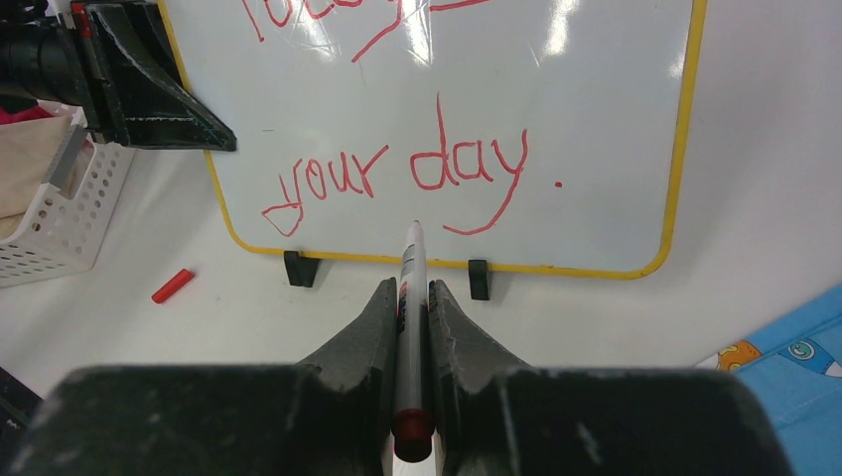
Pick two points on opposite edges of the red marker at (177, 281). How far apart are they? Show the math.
Physical size ≈ 4.2 cm
Edge pixels: (154, 301), (190, 271)
Size in the image = √((190 - 154)² + (301 - 271)²) = 47 px
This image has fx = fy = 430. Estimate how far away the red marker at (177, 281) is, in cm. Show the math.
Distance from the camera = focal length × physical size / size in the image = 430 × 4.2 / 47 = 38.4 cm
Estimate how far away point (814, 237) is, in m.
0.293
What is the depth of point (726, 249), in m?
0.303
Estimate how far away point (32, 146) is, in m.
0.454
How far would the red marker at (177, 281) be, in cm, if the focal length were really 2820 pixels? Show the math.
Distance from the camera = focal length × physical size / size in the image = 2820 × 4.2 / 47 = 252.0 cm
